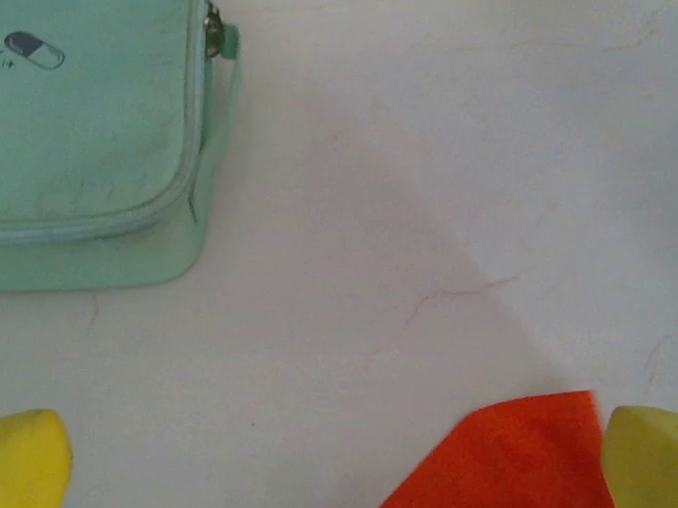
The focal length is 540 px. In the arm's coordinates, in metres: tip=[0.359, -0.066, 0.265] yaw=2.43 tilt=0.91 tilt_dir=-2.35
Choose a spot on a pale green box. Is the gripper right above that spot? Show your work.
Pale green box: at (40, 89)
Going straight down, the gripper lands at: (300, 481)
Offset right in the image ≈ -0.159 m
Offset up in the image ≈ 0.207 m
Image right, in the arm's axes = (cos(yaw), sin(yaw)) = (cos(2.43), sin(2.43)) = (-0.757, 0.653)
Image up, in the arm's axes = (-sin(yaw), cos(yaw)) = (-0.653, -0.757)
Move = offset right × image right + offset up × image up = -0.159 × (-0.757, 0.653) + 0.207 × (-0.653, -0.757) = (-0.015, -0.261) m
New position = tip + move = (0.359, -0.066) + (-0.015, -0.261) = (0.344, -0.327) m
Length of the move = √((-0.015)² + (-0.261)²) = 0.261 m
Lined up (within 0.02 m)? 0.261 ≥ 0.02, so no
